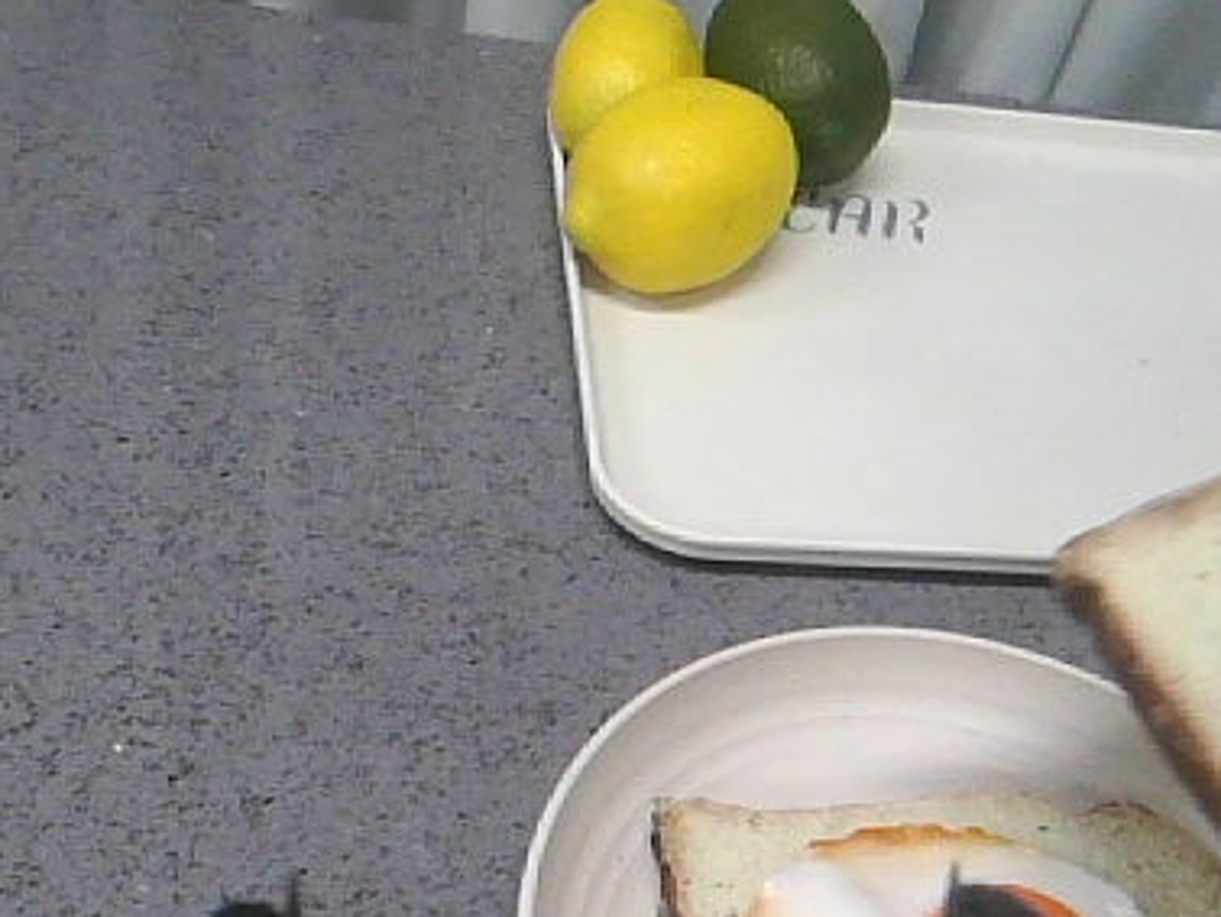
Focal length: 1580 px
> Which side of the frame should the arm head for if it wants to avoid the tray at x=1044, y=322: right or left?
left
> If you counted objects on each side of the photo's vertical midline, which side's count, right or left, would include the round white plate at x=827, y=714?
right
